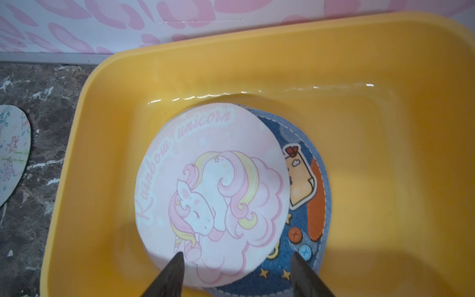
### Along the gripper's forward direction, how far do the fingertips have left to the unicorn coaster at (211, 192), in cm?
Looking down the gripper's axis, the fingertips are behind the unicorn coaster at (211, 192) by 7.8 cm.

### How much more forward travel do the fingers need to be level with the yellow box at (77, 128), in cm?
Ignoring sideways offset, the yellow box at (77, 128) is ahead of the fingertips along the gripper's pointing direction by 9.6 cm.

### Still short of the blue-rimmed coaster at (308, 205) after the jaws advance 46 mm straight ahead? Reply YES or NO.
YES

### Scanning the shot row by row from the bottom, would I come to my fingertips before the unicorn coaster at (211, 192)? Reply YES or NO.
YES.

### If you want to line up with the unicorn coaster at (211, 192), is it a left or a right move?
The unicorn coaster at (211, 192) is positioned to the gripper's left.

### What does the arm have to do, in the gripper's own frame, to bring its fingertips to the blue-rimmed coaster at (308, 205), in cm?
The fingertips will meet the blue-rimmed coaster at (308, 205) after a gripper-frame move of 6.8 cm to the right, 3.4 cm down and 6.5 cm forward.

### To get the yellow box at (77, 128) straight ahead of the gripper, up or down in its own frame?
For pointing at the yellow box at (77, 128), the required vertical shift in the end effector's frame is up.

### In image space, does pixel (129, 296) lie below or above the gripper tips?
In the image, pixel (129, 296) is below the gripper tips.

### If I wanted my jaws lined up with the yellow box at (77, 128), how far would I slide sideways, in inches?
The arm's lateral step to align the jaws with the yellow box at (77, 128) is 6.5 in to the left.

